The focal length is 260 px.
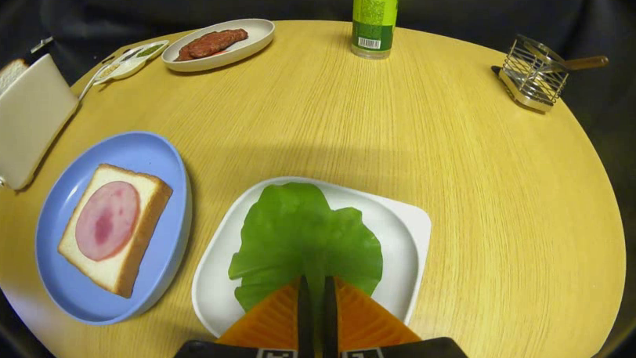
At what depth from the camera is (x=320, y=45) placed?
38.2 cm

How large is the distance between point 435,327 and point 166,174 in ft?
0.86

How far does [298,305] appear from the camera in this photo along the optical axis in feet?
0.36

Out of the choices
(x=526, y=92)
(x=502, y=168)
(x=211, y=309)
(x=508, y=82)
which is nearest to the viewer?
(x=211, y=309)

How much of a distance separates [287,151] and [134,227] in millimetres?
154

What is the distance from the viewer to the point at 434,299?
14.8 centimetres

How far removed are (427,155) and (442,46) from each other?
0.35 metres

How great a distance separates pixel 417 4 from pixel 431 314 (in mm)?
659

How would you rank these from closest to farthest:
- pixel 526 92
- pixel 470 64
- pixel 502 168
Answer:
pixel 502 168 < pixel 526 92 < pixel 470 64

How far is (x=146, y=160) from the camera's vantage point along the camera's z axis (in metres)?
0.22

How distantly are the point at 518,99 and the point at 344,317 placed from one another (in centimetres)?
39.2

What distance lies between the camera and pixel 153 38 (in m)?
0.51

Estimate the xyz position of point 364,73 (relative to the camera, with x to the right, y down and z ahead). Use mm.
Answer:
(63, -165, 319)

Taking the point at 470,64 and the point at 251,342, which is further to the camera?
the point at 470,64

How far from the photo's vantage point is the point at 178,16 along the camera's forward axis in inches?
19.20

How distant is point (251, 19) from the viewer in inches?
16.19

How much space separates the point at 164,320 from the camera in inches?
5.31

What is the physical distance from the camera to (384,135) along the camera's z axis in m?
0.24

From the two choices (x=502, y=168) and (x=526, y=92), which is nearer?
(x=502, y=168)

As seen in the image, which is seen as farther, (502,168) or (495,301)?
(502,168)

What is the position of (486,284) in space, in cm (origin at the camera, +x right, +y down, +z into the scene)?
(12.9, 9.3, 15.0)

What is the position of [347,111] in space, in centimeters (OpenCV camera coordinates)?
(3.1, -8.3, 26.6)

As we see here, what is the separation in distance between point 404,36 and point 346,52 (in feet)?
0.54
